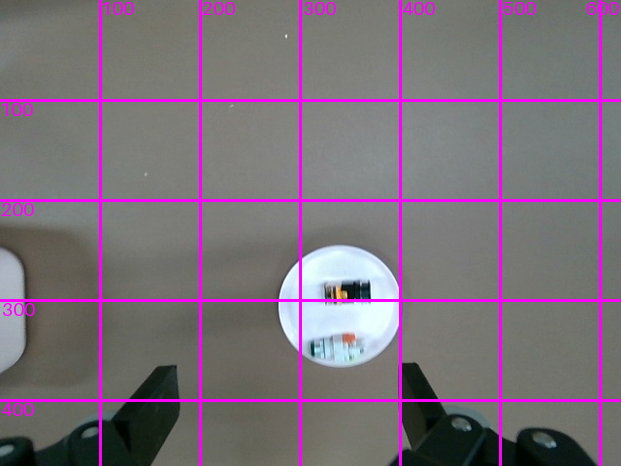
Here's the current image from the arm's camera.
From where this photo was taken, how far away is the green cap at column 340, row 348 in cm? 55.9
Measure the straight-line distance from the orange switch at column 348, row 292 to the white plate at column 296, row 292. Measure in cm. 8.3
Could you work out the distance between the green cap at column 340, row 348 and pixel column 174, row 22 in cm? 54.0
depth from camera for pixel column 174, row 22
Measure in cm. 54.8
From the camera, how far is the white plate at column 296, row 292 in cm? 57.5
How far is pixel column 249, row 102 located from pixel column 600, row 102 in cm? 51.2
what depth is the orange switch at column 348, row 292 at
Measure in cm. 54.5
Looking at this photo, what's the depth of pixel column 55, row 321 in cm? 59.6
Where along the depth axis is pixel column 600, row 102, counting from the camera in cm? 54.1
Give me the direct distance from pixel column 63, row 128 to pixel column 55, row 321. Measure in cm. 30.5
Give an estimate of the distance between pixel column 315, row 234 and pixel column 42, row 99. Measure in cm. 46.3
